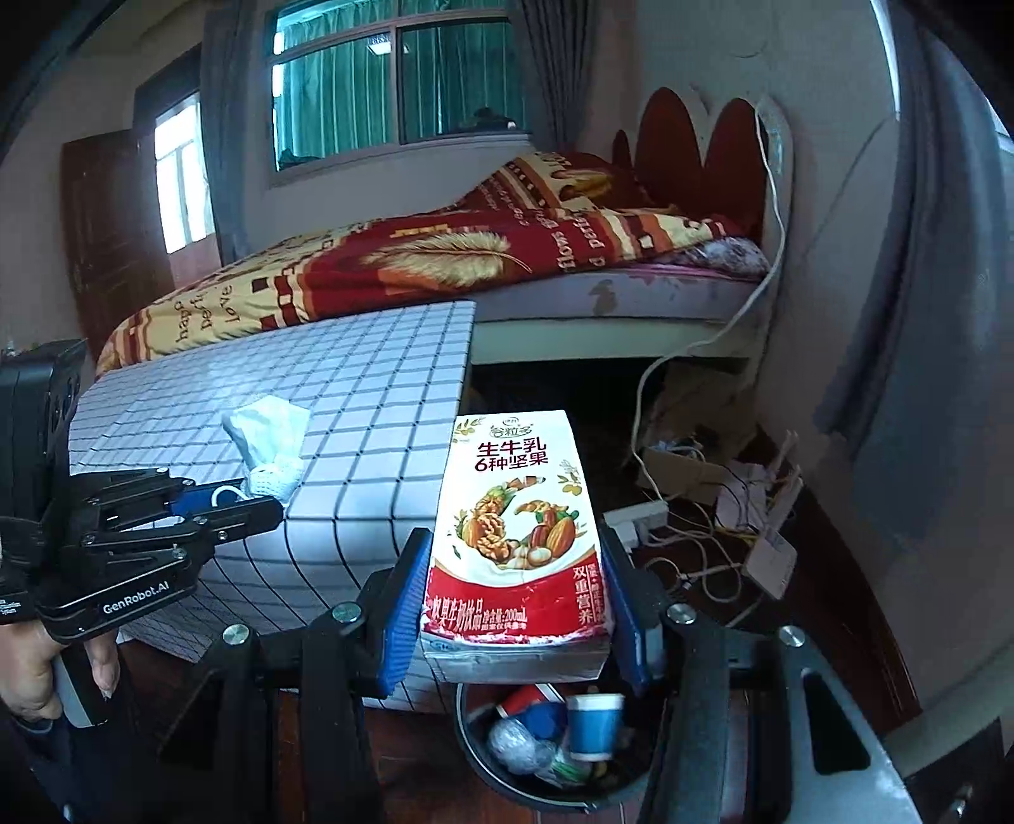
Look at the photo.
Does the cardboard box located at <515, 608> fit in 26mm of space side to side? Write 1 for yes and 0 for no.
0
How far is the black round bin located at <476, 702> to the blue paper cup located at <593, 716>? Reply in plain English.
Somewhere around 141mm.
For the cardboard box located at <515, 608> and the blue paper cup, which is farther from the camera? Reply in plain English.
The blue paper cup is deeper.
